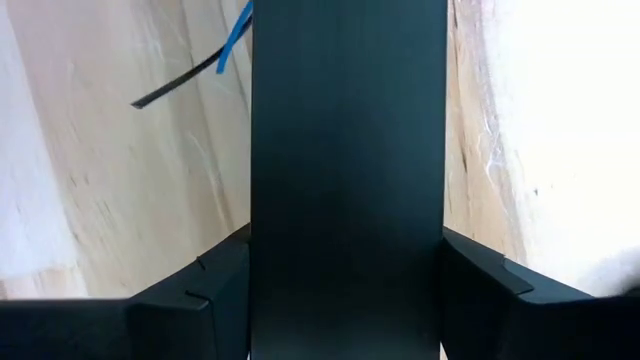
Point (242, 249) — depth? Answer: Somewhere near 7.9 centimeters.
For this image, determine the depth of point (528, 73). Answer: Point (528, 73) sits about 13.8 centimeters away.
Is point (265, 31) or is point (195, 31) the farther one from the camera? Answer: Point (195, 31).
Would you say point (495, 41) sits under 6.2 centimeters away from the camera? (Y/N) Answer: N
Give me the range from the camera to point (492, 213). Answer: I'd say 14.0 centimeters.
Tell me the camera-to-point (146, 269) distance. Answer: The depth is 13.5 centimeters.
